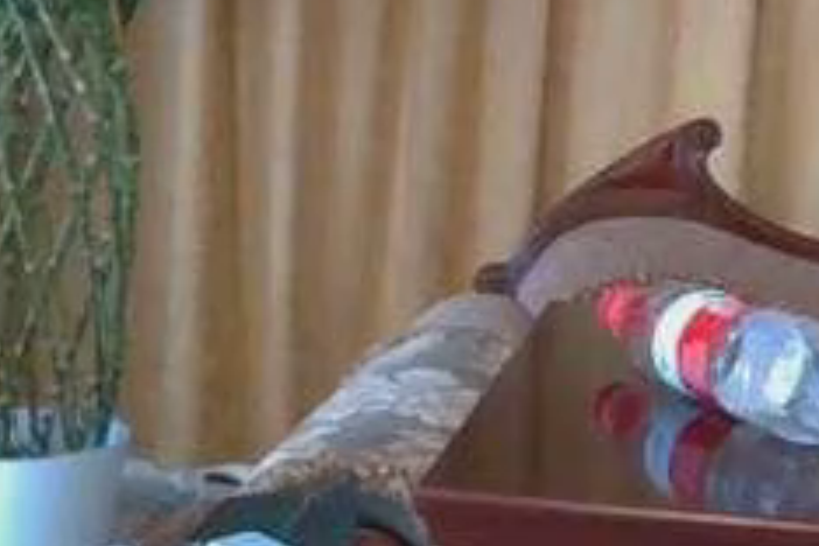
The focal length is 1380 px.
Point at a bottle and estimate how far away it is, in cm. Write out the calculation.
Position in the image: (771, 369)
Edge pixels: (708, 400), (752, 304)
Size in the image = √((752 - 708)² + (400 - 304)²) = 106 px
Physical size ≈ 5.7 cm
Distance = focal length · physical size / size in the image = 1380 · 5.7 / 106 = 74.2 cm
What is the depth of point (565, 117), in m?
2.760
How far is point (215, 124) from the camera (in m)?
2.760
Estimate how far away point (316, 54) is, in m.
2.749
